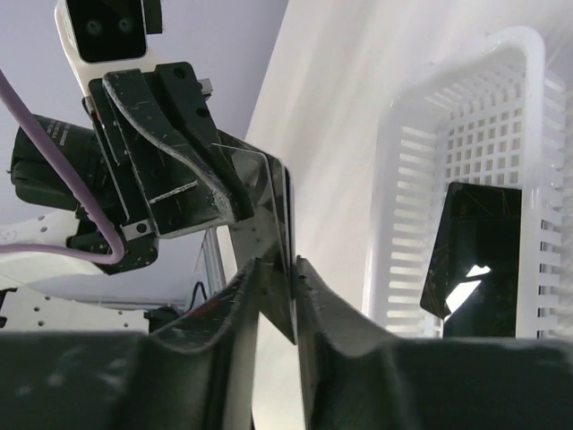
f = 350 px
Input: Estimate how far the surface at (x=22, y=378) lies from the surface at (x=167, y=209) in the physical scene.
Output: I get 18.1 centimeters.
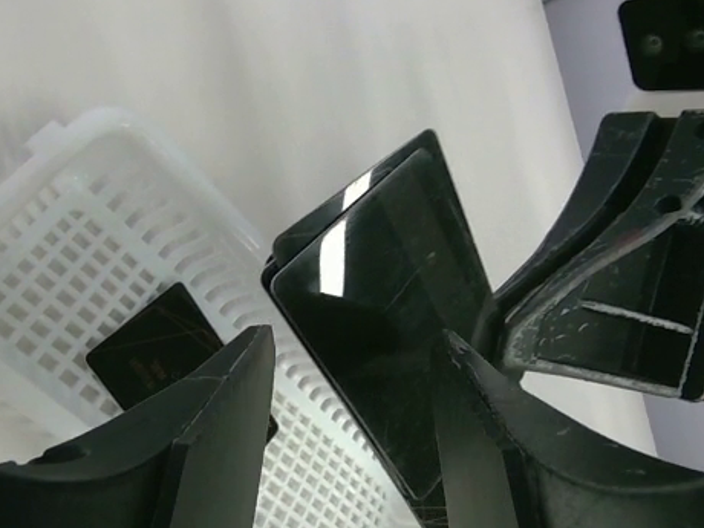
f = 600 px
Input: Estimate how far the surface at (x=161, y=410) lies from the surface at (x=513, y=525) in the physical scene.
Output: I get 5.3 centimeters.
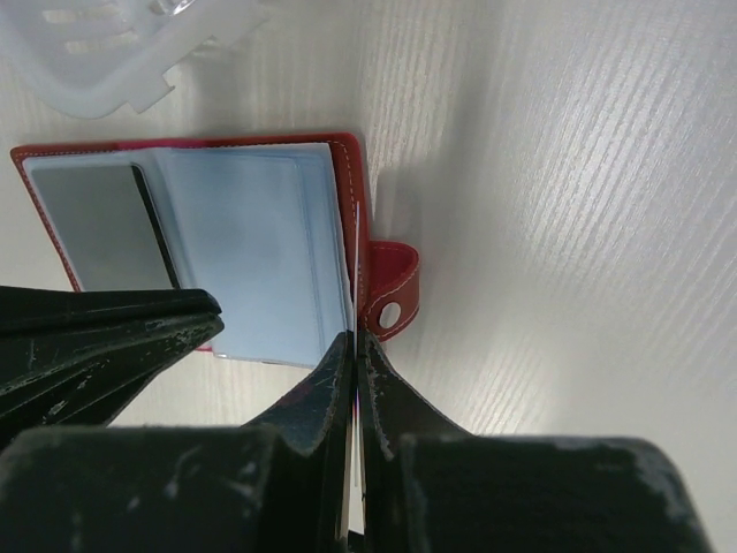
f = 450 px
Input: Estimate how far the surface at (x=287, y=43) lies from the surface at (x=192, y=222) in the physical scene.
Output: I get 8.0 centimeters.
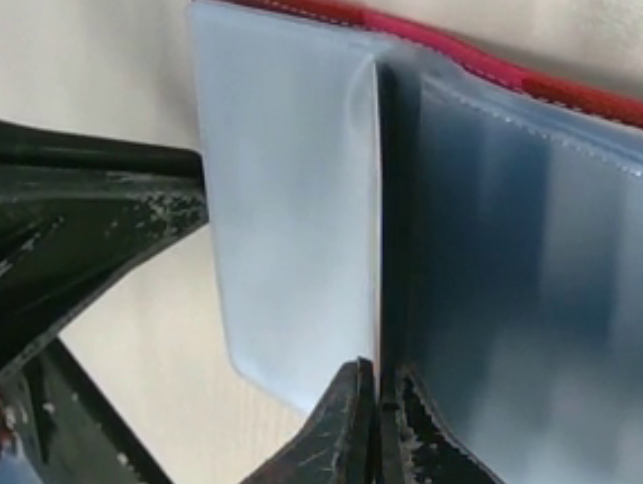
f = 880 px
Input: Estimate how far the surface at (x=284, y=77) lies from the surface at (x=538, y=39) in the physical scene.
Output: I get 5.9 centimeters.
